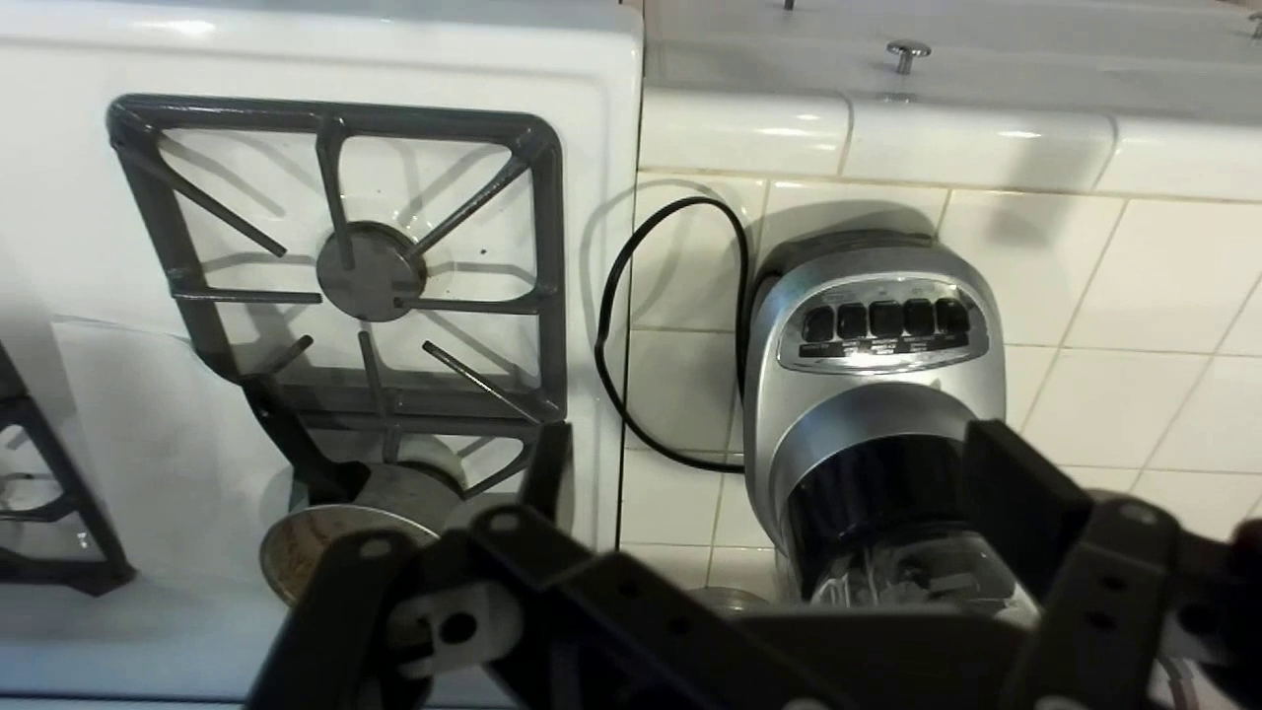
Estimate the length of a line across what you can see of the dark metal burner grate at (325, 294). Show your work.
Actual size ≈ 26.9 cm
Opposite edges: (169, 287), (564, 305)
Size in pixels = √((564 - 169)² + (305 - 287)²) = 395 px
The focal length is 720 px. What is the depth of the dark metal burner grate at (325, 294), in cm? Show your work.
Distance from the camera = focal length × actual size / size in pixels = 720 × 26.9 / 395 = 49.0 cm
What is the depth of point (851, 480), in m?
0.37
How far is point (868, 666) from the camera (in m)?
0.09
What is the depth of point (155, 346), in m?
0.52
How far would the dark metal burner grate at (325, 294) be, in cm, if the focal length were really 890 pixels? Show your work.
Distance from the camera = focal length × actual size / size in pixels = 890 × 26.9 / 395 = 60.6 cm
